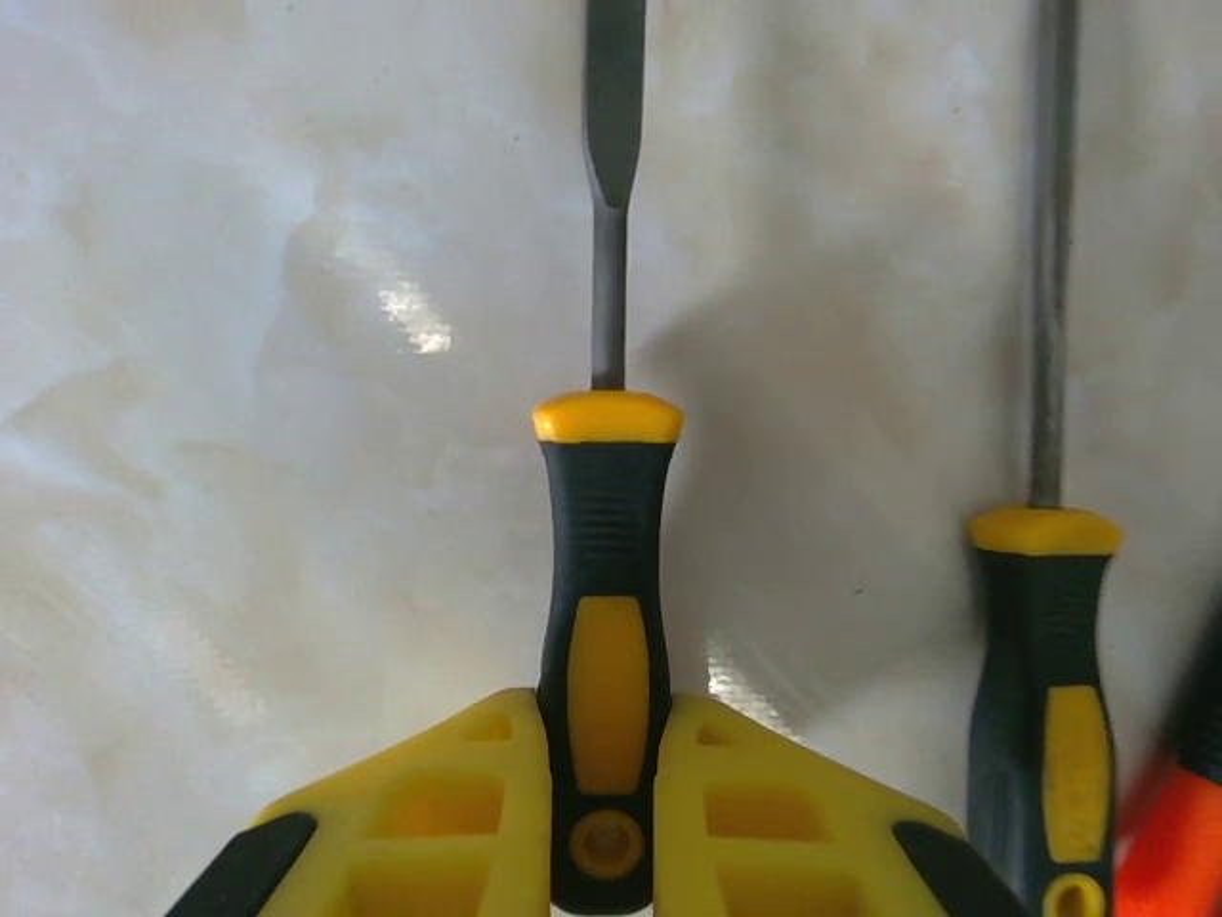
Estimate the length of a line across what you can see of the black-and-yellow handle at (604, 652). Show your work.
Real size ≈ 1.4 cm
Opposite edges: (543, 652), (665, 652)
Apparent size = 665 − 543 = 122 px
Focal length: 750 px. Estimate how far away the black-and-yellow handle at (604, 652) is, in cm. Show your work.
Depth = focal length × real size ÷ apparent size = 750 × 1.4 ÷ 122 = 8.6 cm
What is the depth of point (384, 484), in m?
0.095
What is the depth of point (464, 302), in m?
0.095
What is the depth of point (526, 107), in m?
0.093
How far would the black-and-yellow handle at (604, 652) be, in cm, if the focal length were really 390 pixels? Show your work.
Depth = focal length × real size ÷ apparent size = 390 × 1.4 ÷ 122 = 4.5 cm
